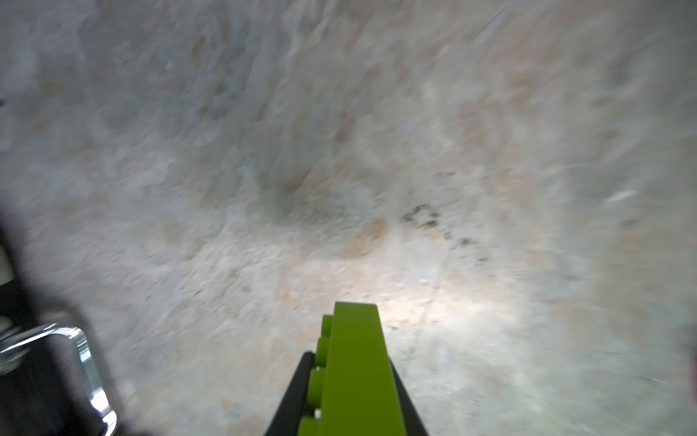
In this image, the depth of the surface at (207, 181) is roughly 0.163 m.
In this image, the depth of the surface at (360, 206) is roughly 0.155 m.
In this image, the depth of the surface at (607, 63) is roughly 0.129 m.
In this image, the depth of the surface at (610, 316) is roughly 0.150 m.
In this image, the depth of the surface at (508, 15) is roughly 0.129 m.
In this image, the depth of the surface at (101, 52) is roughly 0.156 m.
